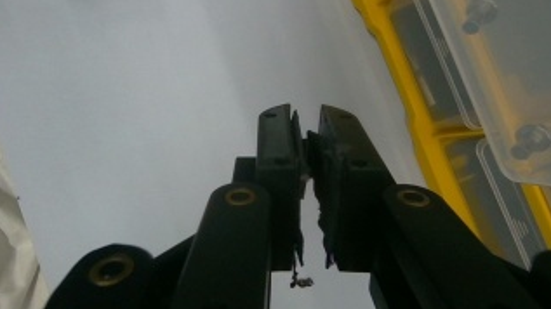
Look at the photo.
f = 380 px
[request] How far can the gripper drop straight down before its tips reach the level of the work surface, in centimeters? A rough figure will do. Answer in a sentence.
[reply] The tool tip's height over the work surface is 22 cm.
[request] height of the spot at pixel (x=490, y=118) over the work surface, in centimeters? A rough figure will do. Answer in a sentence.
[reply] Relative to the work surface, the height of the spot at pixel (x=490, y=118) is 11 cm.
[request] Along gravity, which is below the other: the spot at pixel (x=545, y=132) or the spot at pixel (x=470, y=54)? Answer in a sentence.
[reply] The one that's lower is the spot at pixel (x=470, y=54).
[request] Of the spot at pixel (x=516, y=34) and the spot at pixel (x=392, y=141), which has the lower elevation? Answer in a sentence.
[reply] The one that's lower is the spot at pixel (x=392, y=141).
